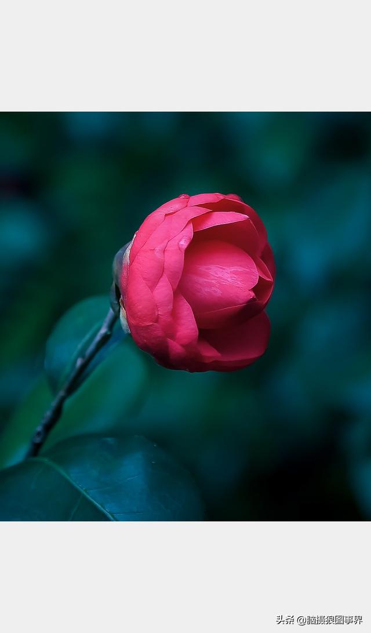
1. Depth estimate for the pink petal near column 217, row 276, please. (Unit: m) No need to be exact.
About 0.23 m.
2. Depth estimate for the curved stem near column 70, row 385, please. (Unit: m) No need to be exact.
About 0.28 m.
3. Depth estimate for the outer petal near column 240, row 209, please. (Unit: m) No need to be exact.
About 0.23 m.
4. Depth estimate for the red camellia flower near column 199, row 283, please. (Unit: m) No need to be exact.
About 0.23 m.
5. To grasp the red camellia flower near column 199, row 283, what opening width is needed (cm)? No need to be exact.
About 5 cm.
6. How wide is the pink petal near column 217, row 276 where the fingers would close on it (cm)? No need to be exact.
About 2 cm.
